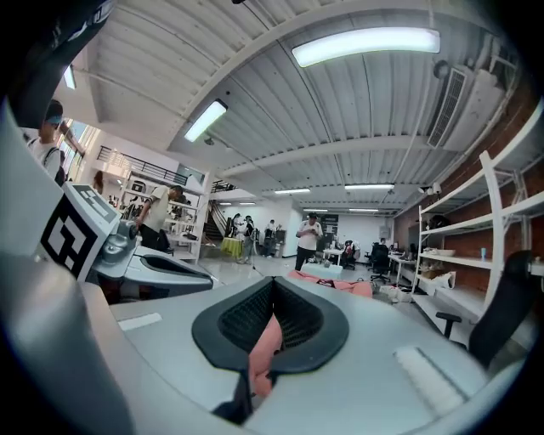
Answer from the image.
The distance between the lens and the spot at (173,153) is 2.84 m.
The spot at (220,177) lies at roughly 4.21 m from the camera.
Judging by eye, the spot at (330,138) is 2.03 m from the camera.
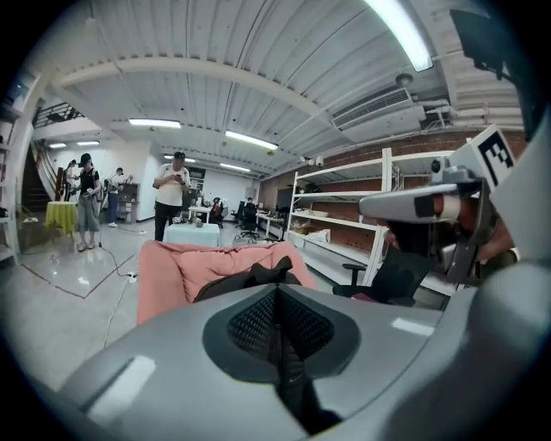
The distance between the lens and the spot at (217,122) is 2.60 m.
The spot at (183,158) lies at roughly 1.57 m from the camera.
Judging by eye, the spot at (179,161) is 1.53 m from the camera.
